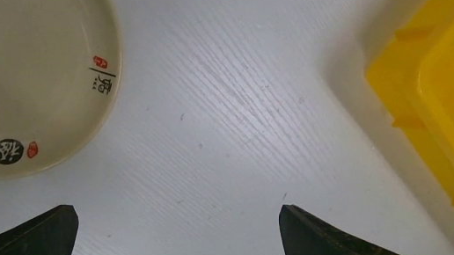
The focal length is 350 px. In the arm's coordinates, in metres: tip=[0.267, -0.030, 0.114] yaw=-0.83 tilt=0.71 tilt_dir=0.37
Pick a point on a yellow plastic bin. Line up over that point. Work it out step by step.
Yellow plastic bin: pixel (419, 76)
Where the gripper would land: (137, 164)
Error right in the picture ≈ 0.177 m
Error up in the picture ≈ 0.059 m
Picture right, in the arm's axes = (cos(yaw), sin(yaw)) = (cos(-0.83), sin(-0.83)) = (0.675, -0.738)
Picture up, in the arm's axes = (-sin(yaw), cos(yaw)) = (0.738, 0.675)
Move = error right × picture right + error up × picture up = 0.177 × (0.675, -0.738) + 0.059 × (0.738, 0.675) = (0.163, -0.091) m
Target = tip + move = (0.267, -0.030) + (0.163, -0.091) = (0.430, -0.121) m
Distance to move = √(0.163² + (-0.091)²) = 0.187 m
Lined up to begin with (within 0.02 m)? 0.187 ≥ 0.02, so no
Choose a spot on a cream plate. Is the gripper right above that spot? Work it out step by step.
Cream plate: pixel (14, 40)
Where the gripper would land: (137, 164)
Error right in the picture ≈ -0.071 m
Error up in the picture ≈ 0.081 m
Picture right, in the arm's axes = (cos(yaw), sin(yaw)) = (cos(-0.83), sin(-0.83)) = (0.675, -0.738)
Picture up, in the arm's axes = (-sin(yaw), cos(yaw)) = (0.738, 0.675)
Move = error right × picture right + error up × picture up = -0.071 × (0.675, -0.738) + 0.081 × (0.738, 0.675) = (0.012, 0.107) m
Target = tip + move = (0.267, -0.030) + (0.012, 0.107) = (0.279, 0.077) m
Distance to move = √(0.012² + 0.107²) = 0.108 m
Lined up (within 0.02 m)? 0.108 ≥ 0.02, so no
